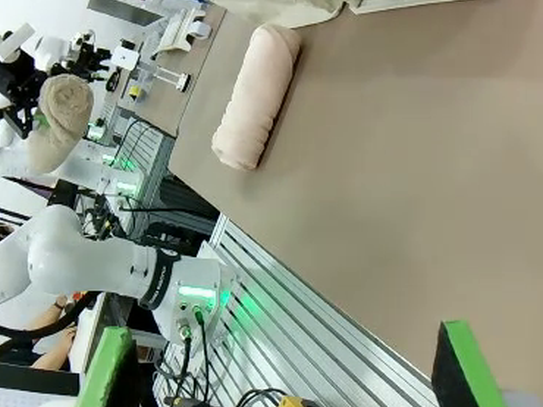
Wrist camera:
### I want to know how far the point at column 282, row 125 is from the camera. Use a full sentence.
Looking through the camera, the point at column 282, row 125 is about 74.9 cm away.

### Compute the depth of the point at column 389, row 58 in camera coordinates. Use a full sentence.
The photo places the point at column 389, row 58 at a depth of 56.9 cm.

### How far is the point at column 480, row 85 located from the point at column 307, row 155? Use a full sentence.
A straight line from the point at column 480, row 85 to the point at column 307, row 155 would be 27.0 cm long.

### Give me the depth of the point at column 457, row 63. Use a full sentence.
The point at column 457, row 63 sits 46.6 cm from the camera.

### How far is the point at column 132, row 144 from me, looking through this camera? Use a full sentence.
The point at column 132, row 144 is at a depth of 253.3 cm.

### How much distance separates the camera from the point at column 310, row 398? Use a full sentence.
The camera is separated from the point at column 310, row 398 by 73.7 cm.

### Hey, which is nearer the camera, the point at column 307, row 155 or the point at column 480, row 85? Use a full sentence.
The nearer to the camera, of the point at column 307, row 155 and the point at column 480, row 85, is the point at column 480, row 85.

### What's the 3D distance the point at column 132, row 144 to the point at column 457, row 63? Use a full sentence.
The distance of the point at column 132, row 144 from the point at column 457, row 63 is about 224.1 cm.

